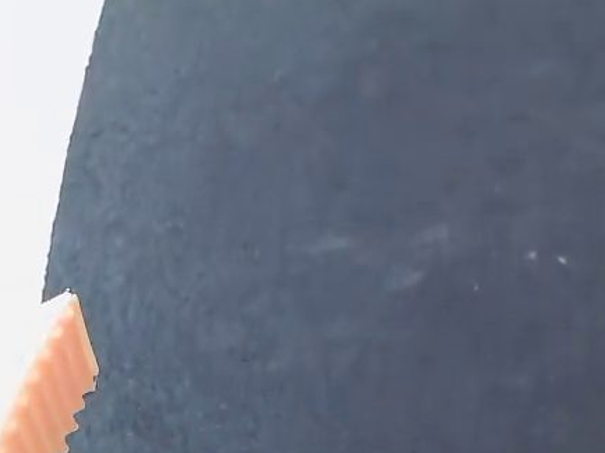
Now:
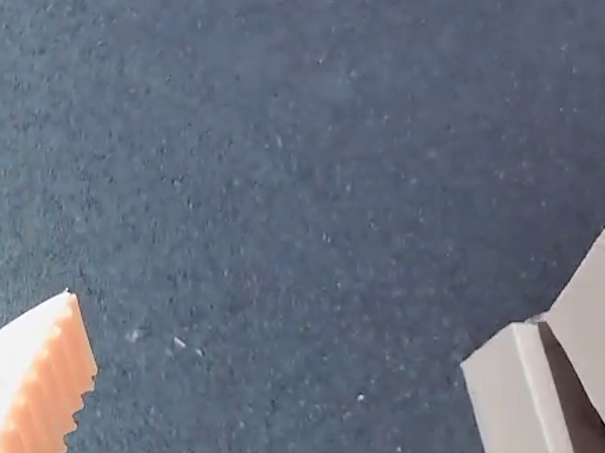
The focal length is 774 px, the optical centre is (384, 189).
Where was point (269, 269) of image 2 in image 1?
out of view
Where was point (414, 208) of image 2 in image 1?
out of view
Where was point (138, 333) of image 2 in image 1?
[535, 253]
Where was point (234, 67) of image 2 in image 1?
[594, 118]
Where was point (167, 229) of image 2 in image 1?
[557, 198]
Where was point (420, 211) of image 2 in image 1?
out of view
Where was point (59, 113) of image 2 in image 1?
[483, 129]
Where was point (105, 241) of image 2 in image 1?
[516, 201]
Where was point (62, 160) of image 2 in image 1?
[486, 155]
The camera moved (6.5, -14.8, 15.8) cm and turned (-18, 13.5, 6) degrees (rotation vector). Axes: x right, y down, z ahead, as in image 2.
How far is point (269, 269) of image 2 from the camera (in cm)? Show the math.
Same point in image 1: out of view, so can't triangulate
Depth by eye ≈ 25.7 cm
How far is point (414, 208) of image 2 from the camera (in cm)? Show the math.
Same point in image 1: out of view, so can't triangulate
Depth by eye ≈ 26.7 cm
